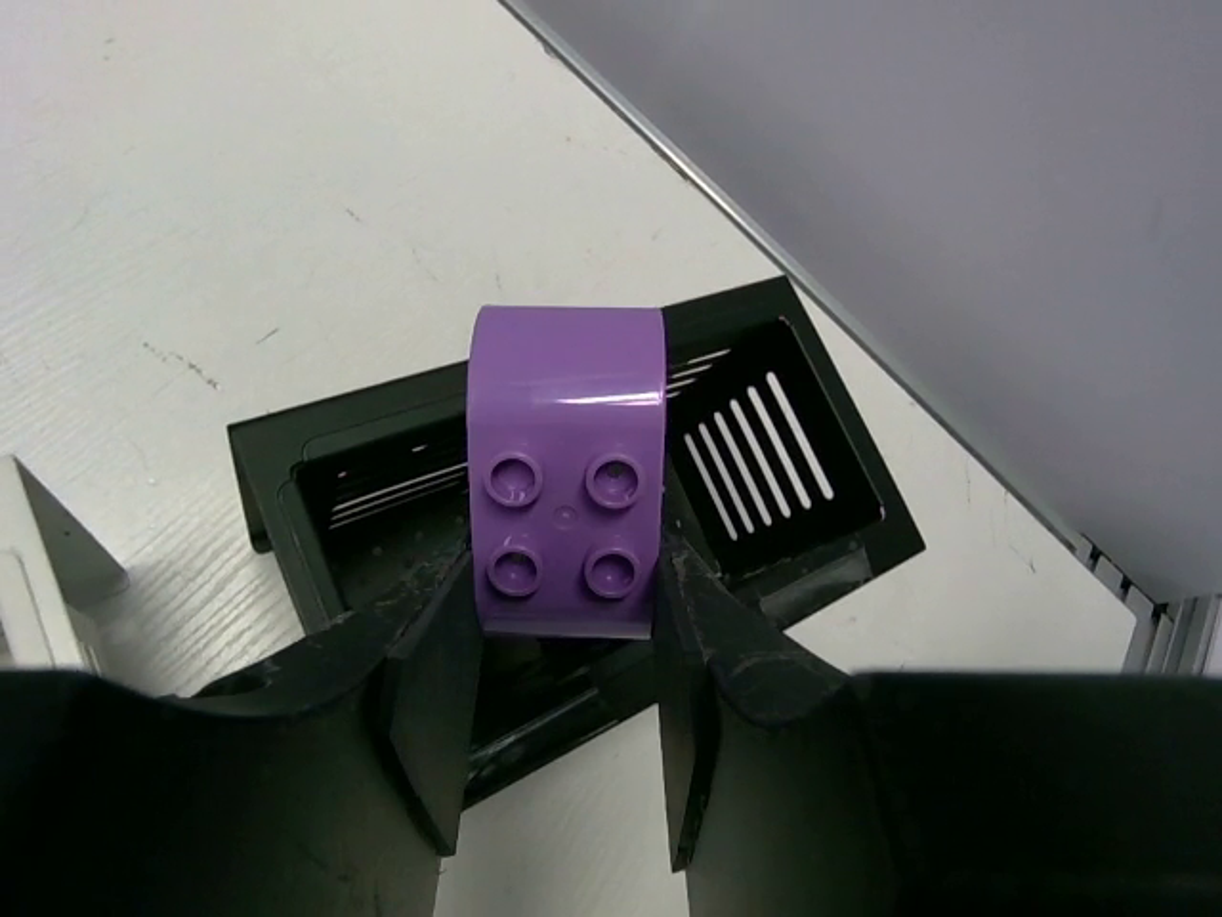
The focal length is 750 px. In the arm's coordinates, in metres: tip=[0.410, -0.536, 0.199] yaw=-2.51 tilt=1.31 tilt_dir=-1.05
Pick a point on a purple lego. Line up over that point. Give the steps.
Purple lego: pixel (566, 383)
Spot straight below the gripper: (569, 550)
Error right in the picture ≈ -0.014 m
Error up in the picture ≈ 0.015 m
Picture right, in the arm's axes = (cos(yaw), sin(yaw)) = (cos(-2.51), sin(-2.51)) = (-0.807, -0.590)
Picture up, in the arm's axes = (-sin(yaw), cos(yaw)) = (0.590, -0.807)
Move = error right × picture right + error up × picture up = -0.014 × (-0.807, -0.590) + 0.015 × (0.590, -0.807) = (0.020, -0.004) m
New position = tip + move = (0.410, -0.536) + (0.020, -0.004) = (0.430, -0.540) m
Length of the move = √(0.020² + (-0.004)²) = 0.02040 m
Lined up to begin with (within 0.02 m)? 0.02040 ≥ 0.02, so no
